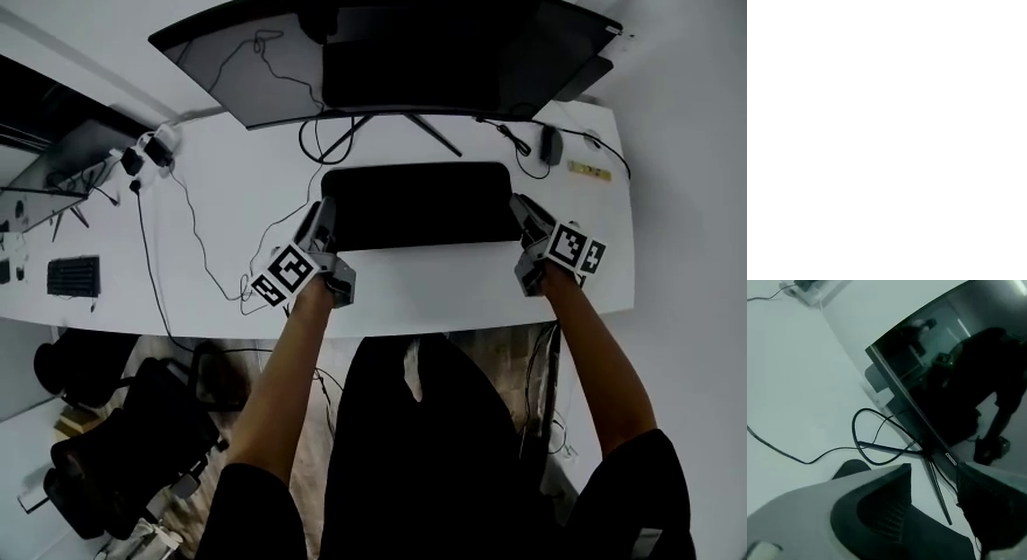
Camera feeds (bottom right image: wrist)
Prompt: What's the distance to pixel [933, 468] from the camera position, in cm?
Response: 40.1 cm

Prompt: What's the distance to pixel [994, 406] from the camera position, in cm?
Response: 21.9 cm

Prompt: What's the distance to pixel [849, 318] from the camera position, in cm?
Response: 44.5 cm

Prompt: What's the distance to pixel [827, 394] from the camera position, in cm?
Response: 28.6 cm

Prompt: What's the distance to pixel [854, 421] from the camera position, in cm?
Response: 30.5 cm

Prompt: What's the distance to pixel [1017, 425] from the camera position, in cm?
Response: 21.2 cm

